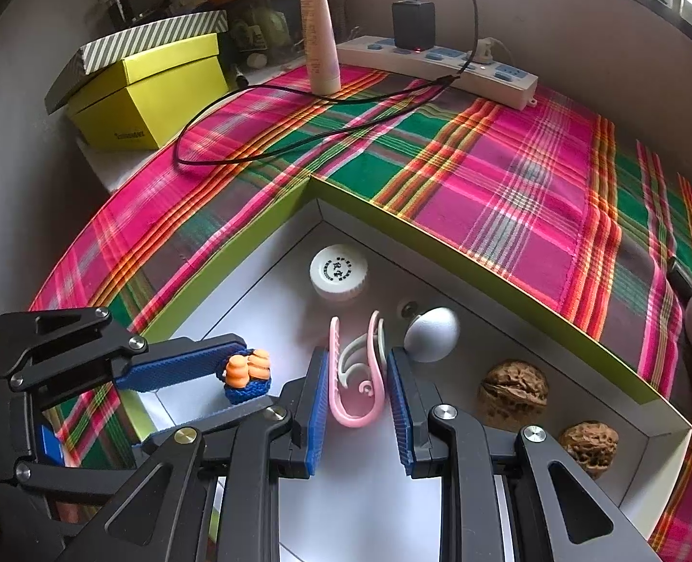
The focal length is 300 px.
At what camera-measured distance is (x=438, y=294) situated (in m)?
0.139

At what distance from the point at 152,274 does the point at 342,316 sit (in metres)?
0.142

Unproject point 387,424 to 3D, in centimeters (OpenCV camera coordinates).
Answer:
(1.7, 6.1, 11.5)

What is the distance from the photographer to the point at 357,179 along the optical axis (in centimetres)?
18.9

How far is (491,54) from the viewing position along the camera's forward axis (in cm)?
25.5

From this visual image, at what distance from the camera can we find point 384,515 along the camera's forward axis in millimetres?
95

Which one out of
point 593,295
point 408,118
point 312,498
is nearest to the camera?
point 312,498

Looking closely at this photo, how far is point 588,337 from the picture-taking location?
85 mm

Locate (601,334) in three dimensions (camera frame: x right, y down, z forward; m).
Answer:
(0.137, 0.029, 0.114)

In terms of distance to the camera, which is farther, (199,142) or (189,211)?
(199,142)

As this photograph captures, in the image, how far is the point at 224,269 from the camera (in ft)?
0.442

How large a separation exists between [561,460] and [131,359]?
5.78 inches

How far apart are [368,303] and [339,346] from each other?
25mm

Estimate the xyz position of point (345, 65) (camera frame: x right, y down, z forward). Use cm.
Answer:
(-0.3, -28.2, 31.5)

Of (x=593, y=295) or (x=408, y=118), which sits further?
(x=408, y=118)

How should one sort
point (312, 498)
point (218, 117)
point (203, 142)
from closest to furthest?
point (312, 498), point (203, 142), point (218, 117)

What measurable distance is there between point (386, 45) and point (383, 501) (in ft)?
1.437

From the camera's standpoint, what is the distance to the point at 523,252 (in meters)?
0.146

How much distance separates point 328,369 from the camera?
0.109 m

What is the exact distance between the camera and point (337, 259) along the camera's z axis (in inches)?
5.39

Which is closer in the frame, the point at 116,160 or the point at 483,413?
the point at 483,413

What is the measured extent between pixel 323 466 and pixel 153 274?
0.166m

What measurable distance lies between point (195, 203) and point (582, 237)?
280 millimetres
